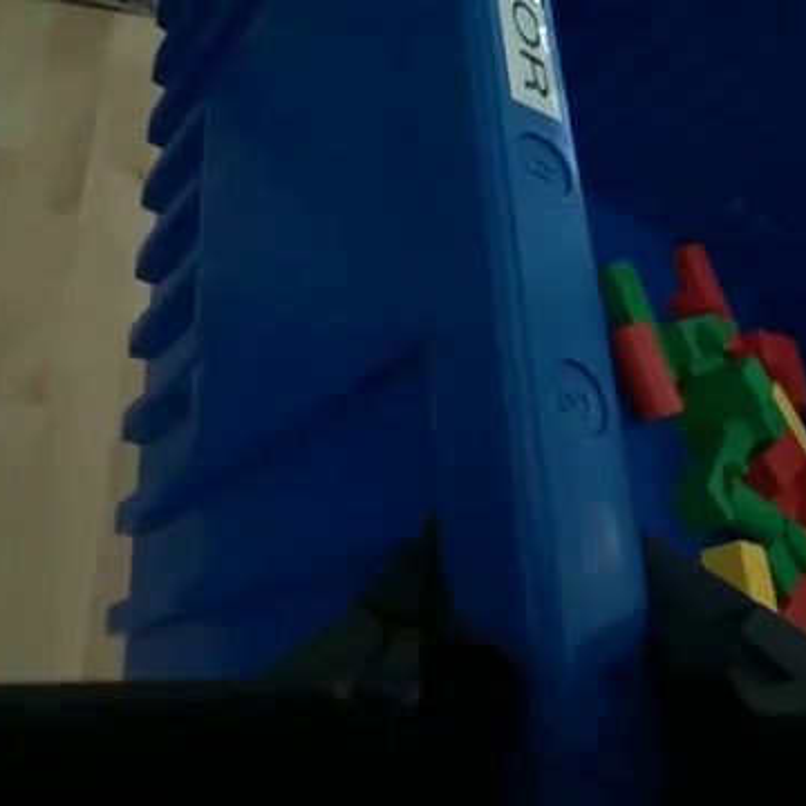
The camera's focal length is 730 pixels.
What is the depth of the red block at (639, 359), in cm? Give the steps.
True span ≈ 3.8 cm
Endpoints: (625, 325), (663, 418)
Span in pixels = √((663 - 625)² + (418 - 325)²) = 100 px
Depth = focal length × true span / span in pixels = 730 × 3.8 / 100 = 27.7 cm
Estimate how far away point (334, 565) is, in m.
0.112
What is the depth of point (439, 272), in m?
0.102
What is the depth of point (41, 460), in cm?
45.4
